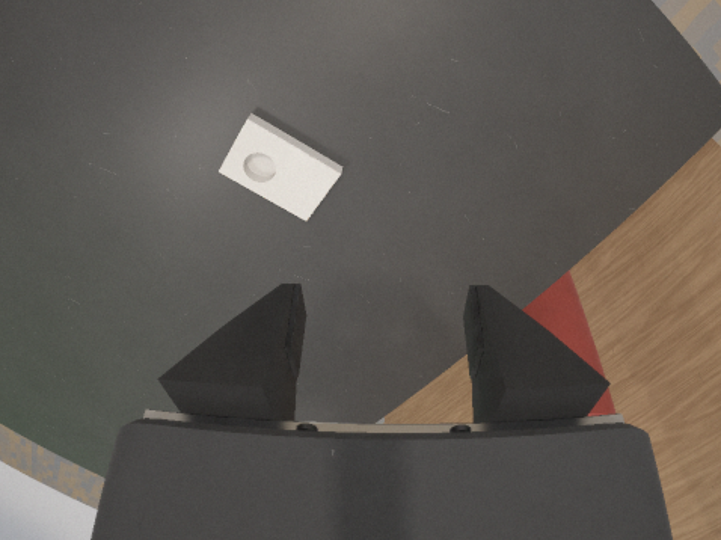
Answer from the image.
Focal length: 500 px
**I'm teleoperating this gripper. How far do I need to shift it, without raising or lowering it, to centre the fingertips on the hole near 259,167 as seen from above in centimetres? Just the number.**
8.6

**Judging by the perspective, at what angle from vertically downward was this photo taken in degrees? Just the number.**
41

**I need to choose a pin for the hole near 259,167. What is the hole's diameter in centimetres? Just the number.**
2.0

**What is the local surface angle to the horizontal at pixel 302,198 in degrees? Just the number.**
0

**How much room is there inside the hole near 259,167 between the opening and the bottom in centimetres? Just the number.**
0.8

